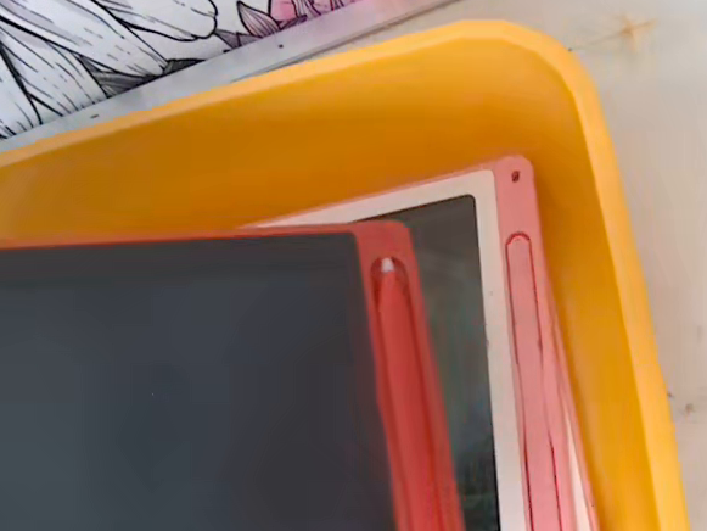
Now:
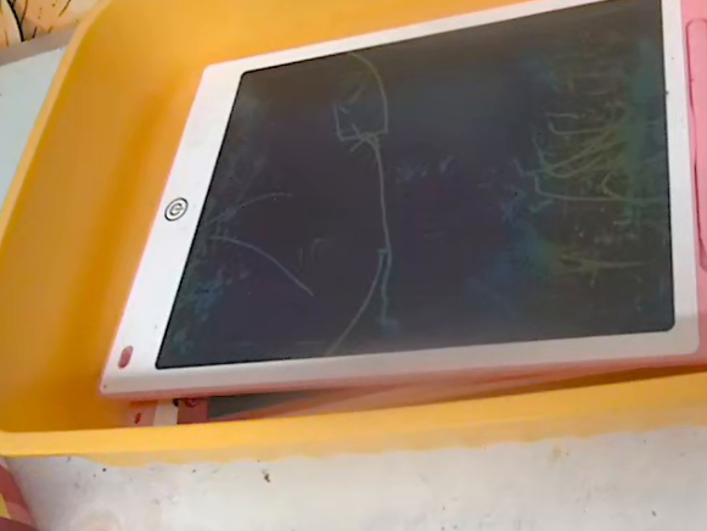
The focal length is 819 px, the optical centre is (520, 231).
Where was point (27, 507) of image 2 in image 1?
out of view
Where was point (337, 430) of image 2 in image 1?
out of view
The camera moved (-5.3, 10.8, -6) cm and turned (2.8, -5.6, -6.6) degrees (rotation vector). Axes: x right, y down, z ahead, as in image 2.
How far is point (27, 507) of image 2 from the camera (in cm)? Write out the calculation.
Match in image 1: out of view, so can't triangulate
Depth ~ 37.5 cm
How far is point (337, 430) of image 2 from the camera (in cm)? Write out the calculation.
Match in image 1: out of view, so can't triangulate
Depth ~ 26.4 cm
